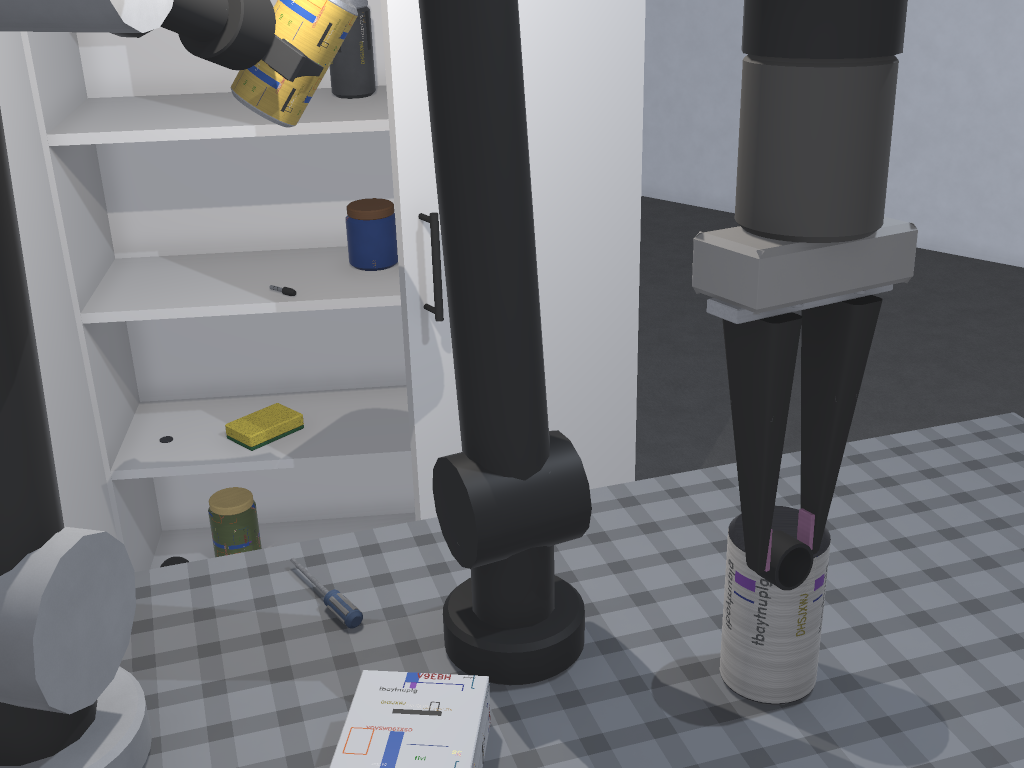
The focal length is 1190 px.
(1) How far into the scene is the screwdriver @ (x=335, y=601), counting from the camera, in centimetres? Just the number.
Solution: 90.2
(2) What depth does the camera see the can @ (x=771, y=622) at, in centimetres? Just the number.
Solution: 77.3
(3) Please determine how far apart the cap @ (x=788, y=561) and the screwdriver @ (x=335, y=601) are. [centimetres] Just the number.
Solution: 45.0
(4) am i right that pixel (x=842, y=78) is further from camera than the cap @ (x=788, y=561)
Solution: no
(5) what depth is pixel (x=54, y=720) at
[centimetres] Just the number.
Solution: 72.1
